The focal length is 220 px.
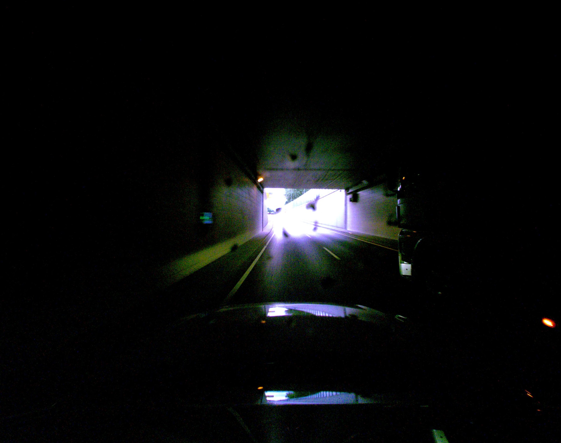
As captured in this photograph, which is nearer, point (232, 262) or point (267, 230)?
point (232, 262)

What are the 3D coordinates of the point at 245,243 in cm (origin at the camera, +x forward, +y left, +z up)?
(1259, 196, -120)

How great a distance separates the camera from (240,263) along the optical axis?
7540 mm

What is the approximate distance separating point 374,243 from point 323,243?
9.64ft

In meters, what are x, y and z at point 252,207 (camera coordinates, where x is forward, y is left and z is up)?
(15.68, 1.95, 1.00)

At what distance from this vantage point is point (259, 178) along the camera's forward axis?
17828 mm

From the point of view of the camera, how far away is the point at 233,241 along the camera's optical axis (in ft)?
32.5

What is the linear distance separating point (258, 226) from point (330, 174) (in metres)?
7.18

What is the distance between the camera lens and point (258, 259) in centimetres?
833

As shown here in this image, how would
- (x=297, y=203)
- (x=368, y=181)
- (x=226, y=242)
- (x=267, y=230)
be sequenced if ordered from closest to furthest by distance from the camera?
(x=226, y=242) → (x=368, y=181) → (x=267, y=230) → (x=297, y=203)

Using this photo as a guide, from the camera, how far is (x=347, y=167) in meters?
13.9

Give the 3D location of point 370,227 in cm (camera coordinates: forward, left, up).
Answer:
(1687, -698, -47)

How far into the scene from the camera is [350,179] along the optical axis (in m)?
17.7

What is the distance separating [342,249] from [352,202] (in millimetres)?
11568

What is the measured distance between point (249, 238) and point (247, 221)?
129 cm

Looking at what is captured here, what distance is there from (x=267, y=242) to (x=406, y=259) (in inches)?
411

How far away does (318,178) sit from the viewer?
17.7 metres

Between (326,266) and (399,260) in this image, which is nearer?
(399,260)

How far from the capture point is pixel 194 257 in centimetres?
569

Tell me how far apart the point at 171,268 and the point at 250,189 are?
10357 millimetres

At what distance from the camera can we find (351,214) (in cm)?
2160

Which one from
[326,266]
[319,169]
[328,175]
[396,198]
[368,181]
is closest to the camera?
[396,198]

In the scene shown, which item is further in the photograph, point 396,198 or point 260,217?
point 260,217
